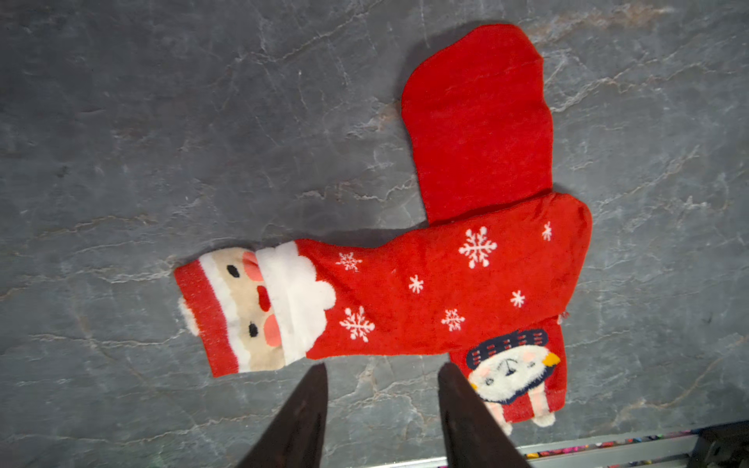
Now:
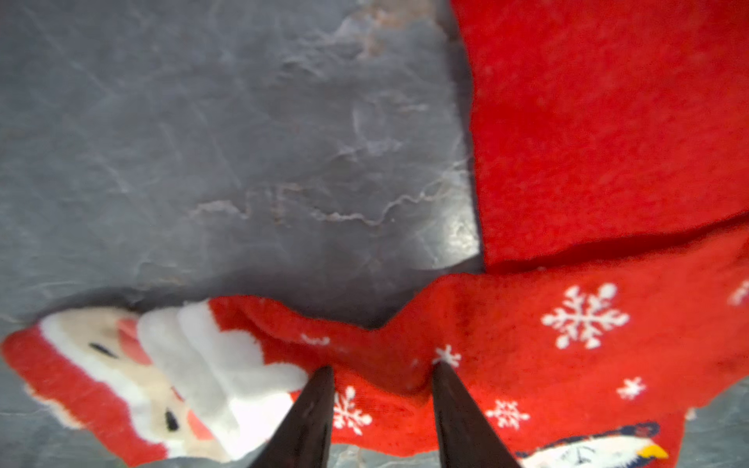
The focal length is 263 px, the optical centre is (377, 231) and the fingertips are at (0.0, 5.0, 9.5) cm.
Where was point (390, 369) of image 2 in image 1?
[385, 287]
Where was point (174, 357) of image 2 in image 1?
[271, 271]
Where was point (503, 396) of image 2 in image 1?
[448, 306]
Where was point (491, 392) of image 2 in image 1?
[442, 303]
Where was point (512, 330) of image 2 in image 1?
[445, 258]
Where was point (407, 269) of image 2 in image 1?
[398, 225]
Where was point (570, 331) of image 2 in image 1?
[474, 256]
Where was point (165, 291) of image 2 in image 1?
[275, 241]
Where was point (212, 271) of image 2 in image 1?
[302, 229]
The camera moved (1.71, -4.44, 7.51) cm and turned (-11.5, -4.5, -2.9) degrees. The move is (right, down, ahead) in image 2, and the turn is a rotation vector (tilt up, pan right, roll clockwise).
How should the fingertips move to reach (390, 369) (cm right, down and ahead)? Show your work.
In image 1: (385, 287)
Lens distortion: small
Corrected for the turn = (385, 287) rotated by (11.5, 4.5, 2.9) degrees = (404, 234)
Shift in y = 234 - 369 = -135 px
Pixels from centre = 234 - 231 = 3 px
Depth = (focal length * move down - pixels from centre * move ahead) / shift = (263 * (-4.44) - 3 * 7.51) / (-135) = (-1167.72 - 22.53) / (-135) = -1190.25 / (-135) = 8.8 cm
Right of the camera: about 0.4 cm
Down from the camera: about 4.3 cm
From the fingertips = (right, down, depth) - fingertips = (0.4, 4.3, 8.8) - (0.0, 5.0, 9.5) = (0.4, -0.7, -0.7) cm
Would closing now pinch that exact spot? yes
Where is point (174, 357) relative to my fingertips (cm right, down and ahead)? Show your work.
In image 1: (271, 271)
Lens distortion: small
Corrected for the turn = (271, 271) rotated by (11.5, 4.5, 2.9) degrees = (295, 213)
Shift in y = 213 - 357 = -144 px
Pixels from centre = 213 - 231 = -18 px
Depth = (focal length * move down - pixels from centre * move ahead) / shift = (263 * (-4.44) - (-18) * 7.51) / (-144) = (-1167.72 - (-135.18)) / (-144) = -1032.54 / (-144) = 7.2 cm
Right of the camera: about -5.6 cm
Down from the camera: about 3.3 cm
From the fingertips = (right, down, depth) - fingertips = (-5.6, 3.3, 7.2) - (0.0, 5.0, 9.5) = (-5.6, -1.7, -2.3) cm
Would closing now pinch that exact spot? no
